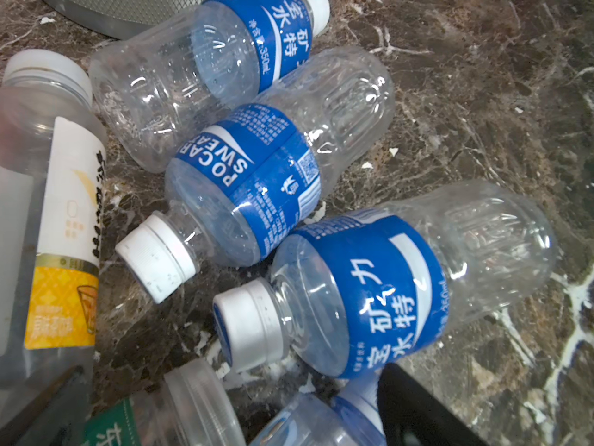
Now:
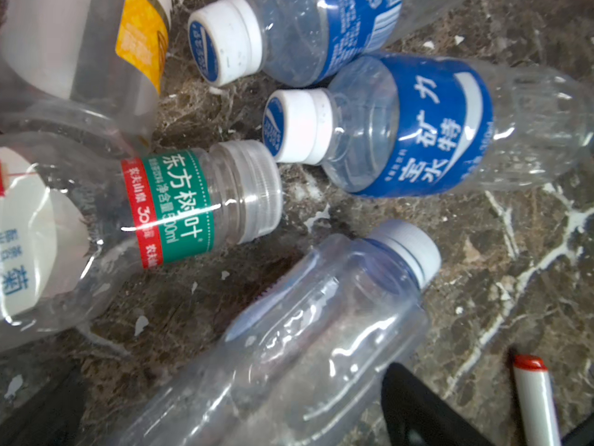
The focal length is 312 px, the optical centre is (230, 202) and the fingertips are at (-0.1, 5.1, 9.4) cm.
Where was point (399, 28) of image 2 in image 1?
[327, 186]
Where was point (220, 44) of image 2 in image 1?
[146, 277]
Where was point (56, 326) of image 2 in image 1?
out of view
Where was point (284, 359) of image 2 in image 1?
out of view
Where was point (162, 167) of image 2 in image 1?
out of view
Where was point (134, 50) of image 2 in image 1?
[48, 330]
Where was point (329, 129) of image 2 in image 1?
[277, 329]
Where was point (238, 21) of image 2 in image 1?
[160, 247]
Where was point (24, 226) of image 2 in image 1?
out of view
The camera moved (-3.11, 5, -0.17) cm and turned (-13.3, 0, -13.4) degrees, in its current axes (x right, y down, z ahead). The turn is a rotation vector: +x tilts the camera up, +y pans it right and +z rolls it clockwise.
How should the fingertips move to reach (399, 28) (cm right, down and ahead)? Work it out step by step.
In image 1: (327, 186)
Lens distortion: small, but non-square pixels can throw off triangulation
Estimated depth ~ 15.7 cm
Right of the camera ~ 8.6 cm
Down from the camera ~ -8.2 cm
From the fingertips = (right, down, depth) - fingertips = (8.6, -8.2, 15.7) - (-0.1, 5.1, 9.4) = (8.7, -13.3, 6.3) cm
Is that point where the fingertips would close? no
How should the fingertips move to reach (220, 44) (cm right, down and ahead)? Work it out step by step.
In image 1: (146, 277)
Lens distortion: small, but non-square pixels can throw off triangulation
Estimated depth ~ 12.5 cm
Right of the camera ~ -0.4 cm
Down from the camera ~ -5.9 cm
From the fingertips = (right, down, depth) - fingertips = (-0.4, -5.9, 12.5) - (-0.1, 5.1, 9.4) = (-0.3, -11.0, 3.1) cm
Is that point where the fingertips would close? no
